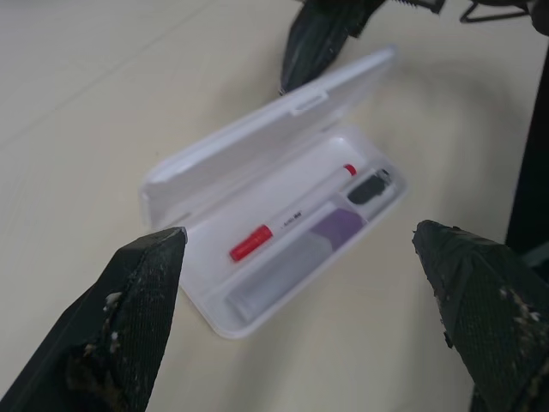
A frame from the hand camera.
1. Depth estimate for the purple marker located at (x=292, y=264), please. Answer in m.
0.253 m
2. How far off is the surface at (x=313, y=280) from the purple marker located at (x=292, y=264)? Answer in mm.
19 mm
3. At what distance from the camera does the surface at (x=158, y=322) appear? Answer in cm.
7.7 cm
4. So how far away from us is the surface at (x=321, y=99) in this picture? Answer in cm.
18.3 cm
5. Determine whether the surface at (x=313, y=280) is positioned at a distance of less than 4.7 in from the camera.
No
